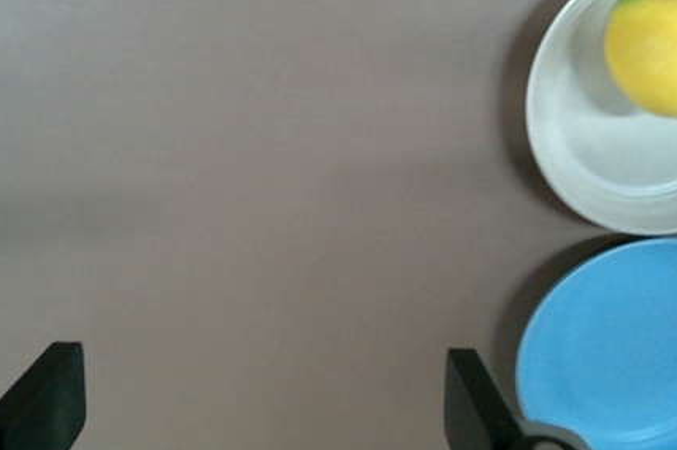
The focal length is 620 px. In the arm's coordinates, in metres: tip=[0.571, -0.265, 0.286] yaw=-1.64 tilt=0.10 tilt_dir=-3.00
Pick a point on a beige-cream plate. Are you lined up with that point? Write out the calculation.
Beige-cream plate: pixel (649, 190)
Going straight down, the gripper lands at: (281, 165)
Gap right in the picture ≈ 0.249 m
Gap up in the picture ≈ -0.020 m
Picture right, in the arm's axes = (cos(yaw), sin(yaw)) = (cos(-1.64), sin(-1.64)) = (-0.069, -0.998)
Picture up, in the arm's axes = (-sin(yaw), cos(yaw)) = (0.998, -0.069)
Move = gap right × picture right + gap up × picture up = 0.249 × (-0.069, -0.998) + (-0.020) × (0.998, -0.069) = (-0.037, -0.247) m
Target = tip + move = (0.571, -0.265) + (-0.037, -0.247) = (0.534, -0.512) m
Distance to move = √((-0.037)² + (-0.247)²) = 0.250 m
Lined up (within 0.02 m)? 0.250 ≥ 0.02, so no
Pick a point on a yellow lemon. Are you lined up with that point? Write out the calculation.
Yellow lemon: pixel (665, 53)
Going straight down, the gripper lands at: (281, 165)
Gap right in the picture ≈ 0.225 m
Gap up in the picture ≈ 0.075 m
Picture right, in the arm's axes = (cos(yaw), sin(yaw)) = (cos(-1.64), sin(-1.64)) = (-0.069, -0.998)
Picture up, in the arm's axes = (-sin(yaw), cos(yaw)) = (0.998, -0.069)
Move = gap right × picture right + gap up × picture up = 0.225 × (-0.069, -0.998) + 0.075 × (0.998, -0.069) = (0.059, -0.230) m
Target = tip + move = (0.571, -0.265) + (0.059, -0.230) = (0.630, -0.495) m
Distance to move = √(0.059² + (-0.230)²) = 0.237 m
Lined up (within 0.02 m)? 0.237 ≥ 0.02, so no
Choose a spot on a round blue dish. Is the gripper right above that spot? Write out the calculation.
Round blue dish: pixel (649, 352)
Going straight down, the gripper lands at: (281, 165)
Gap right in the picture ≈ 0.263 m
Gap up in the picture ≈ -0.142 m
Picture right, in the arm's axes = (cos(yaw), sin(yaw)) = (cos(-1.64), sin(-1.64)) = (-0.069, -0.998)
Picture up, in the arm's axes = (-sin(yaw), cos(yaw)) = (0.998, -0.069)
Move = gap right × picture right + gap up × picture up = 0.263 × (-0.069, -0.998) + (-0.142) × (0.998, -0.069) = (-0.160, -0.253) m
Target = tip + move = (0.571, -0.265) + (-0.160, -0.253) = (0.411, -0.518) m
Distance to move = √((-0.160)² + (-0.253)²) = 0.299 m
Lined up (within 0.02 m)? 0.299 ≥ 0.02, so no
